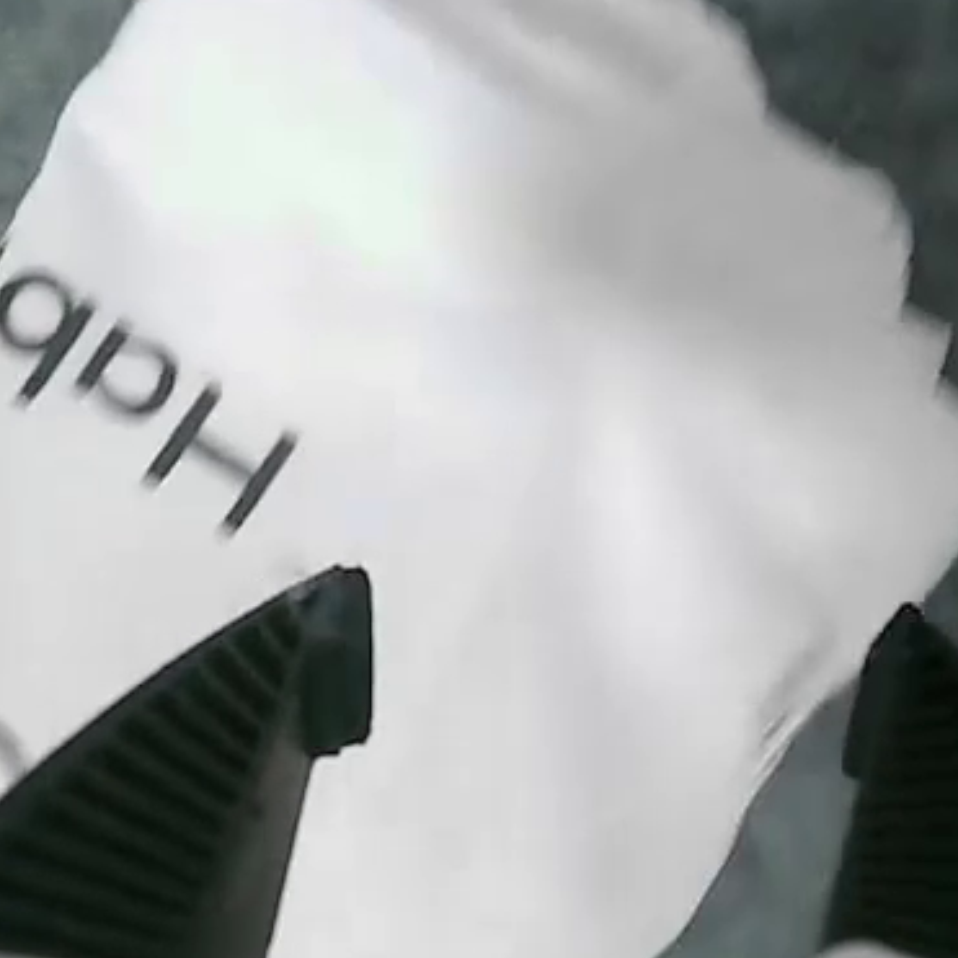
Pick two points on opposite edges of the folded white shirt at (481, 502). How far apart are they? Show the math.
Real size ≈ 16.3 cm
Opposite edges: (13, 220), (819, 707)
Apparent size = √((819 − 13)² + (707 − 220)²) = 942 px
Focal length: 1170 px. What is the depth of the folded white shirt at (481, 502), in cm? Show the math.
Distance from the camera = focal length × real size / apparent size = 1170 × 16.3 / 942 = 20.2 cm
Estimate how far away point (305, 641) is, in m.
0.118
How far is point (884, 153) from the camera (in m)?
0.185
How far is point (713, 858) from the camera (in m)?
0.206
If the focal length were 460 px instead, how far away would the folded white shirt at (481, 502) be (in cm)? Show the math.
Distance from the camera = focal length × real size / apparent size = 460 × 16.3 / 942 = 8.0 cm
